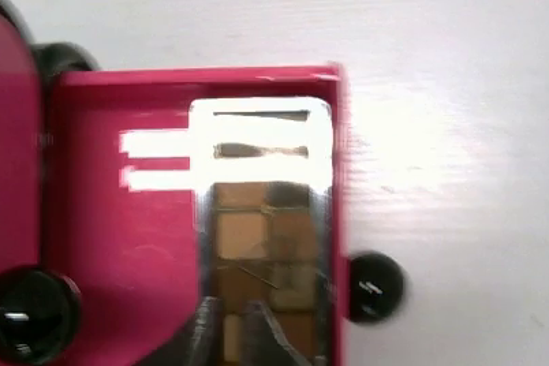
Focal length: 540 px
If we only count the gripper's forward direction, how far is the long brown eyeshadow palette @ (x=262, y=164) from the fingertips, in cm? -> 8.0 cm.
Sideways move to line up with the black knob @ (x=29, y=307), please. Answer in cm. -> 5.7 cm left or so.
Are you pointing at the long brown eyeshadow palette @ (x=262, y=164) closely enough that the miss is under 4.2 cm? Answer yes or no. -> Yes
